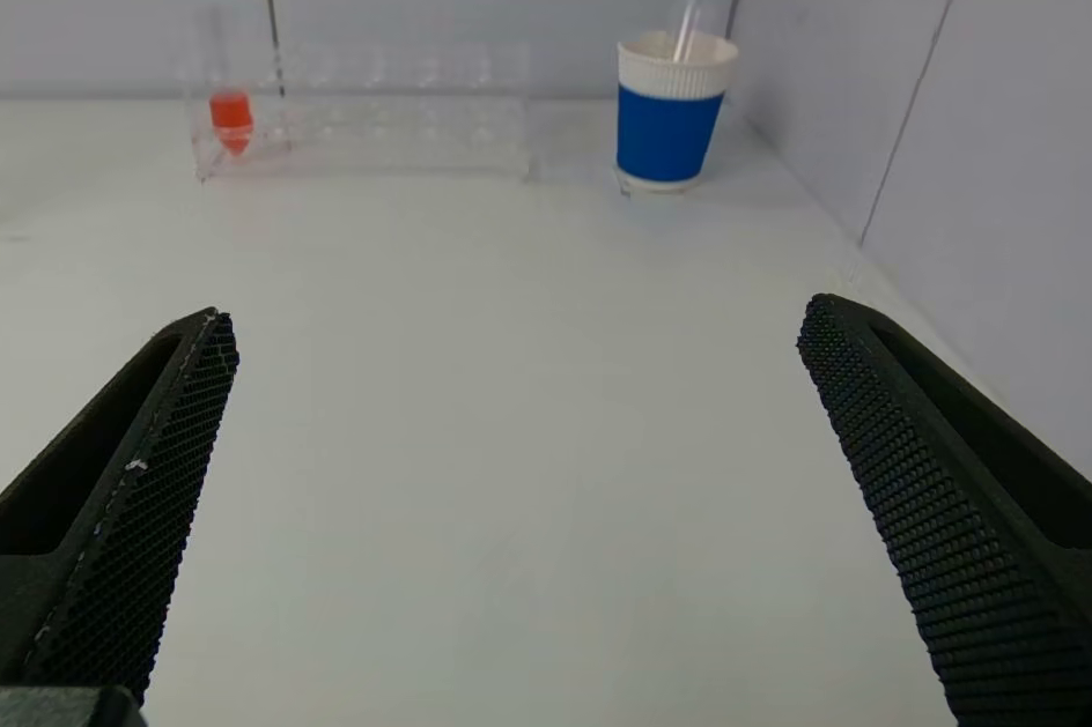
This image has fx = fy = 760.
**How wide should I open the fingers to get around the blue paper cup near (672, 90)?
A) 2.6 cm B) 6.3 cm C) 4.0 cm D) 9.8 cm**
B

